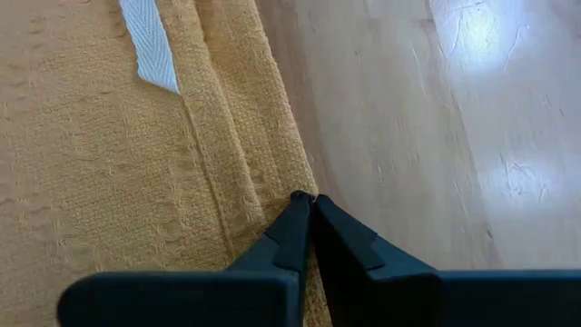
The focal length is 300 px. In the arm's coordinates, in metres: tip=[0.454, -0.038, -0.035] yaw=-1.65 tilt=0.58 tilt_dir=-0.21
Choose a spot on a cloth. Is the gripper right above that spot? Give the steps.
Cloth: at (152, 173)
Going straight down, the gripper lands at: (319, 214)
Offset right in the picture ≈ -0.060 m
Offset up in the picture ≈ 0.014 m
Picture right, in the arm's axes = (cos(yaw), sin(yaw)) = (cos(-1.65), sin(-1.65)) = (-0.079, -0.997)
Picture up, in the arm's axes = (-sin(yaw), cos(yaw)) = (0.997, -0.079)
Move = offset right × picture right + offset up × picture up = -0.060 × (-0.079, -0.997) + 0.014 × (0.997, -0.079) = (0.019, 0.059) m
Goal = tip + move = (0.454, -0.038) + (0.019, 0.059) = (0.473, 0.021) m
Distance to move = √(0.019² + 0.059²) = 0.062 m
Lined up (within 0.02 m)? 0.062 ≥ 0.02, so no
